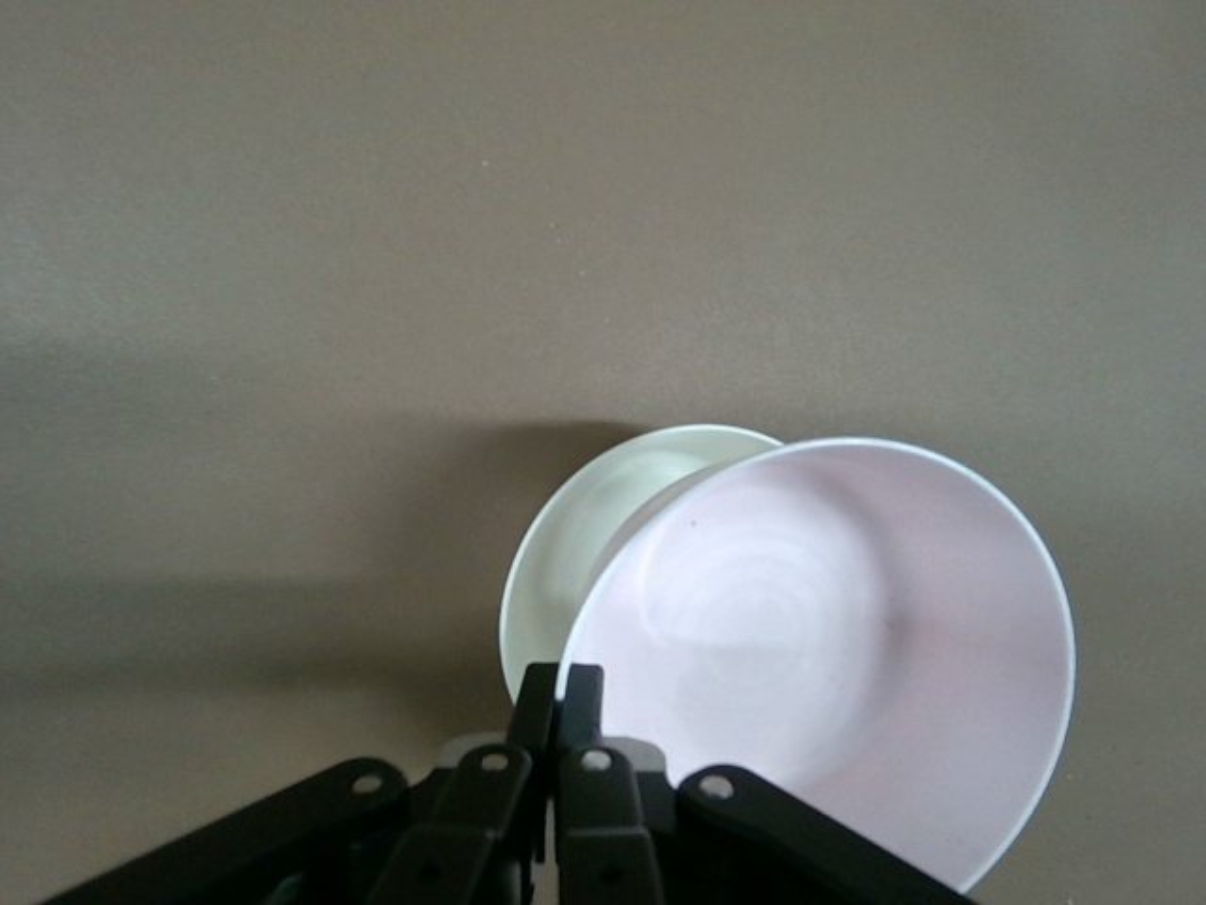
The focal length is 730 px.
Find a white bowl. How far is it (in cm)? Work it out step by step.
Pixel: (551, 579)
Edges: (500, 630), (712, 424)
Size in the image = √((712 - 500)² + (630 - 424)²) = 296 px
Actual size ≈ 9.5 cm
Depth = focal length × actual size / size in the image = 730 × 9.5 / 296 = 23.4 cm
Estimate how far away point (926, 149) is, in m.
0.264
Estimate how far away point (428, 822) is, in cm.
9.8
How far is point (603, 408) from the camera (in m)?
0.242
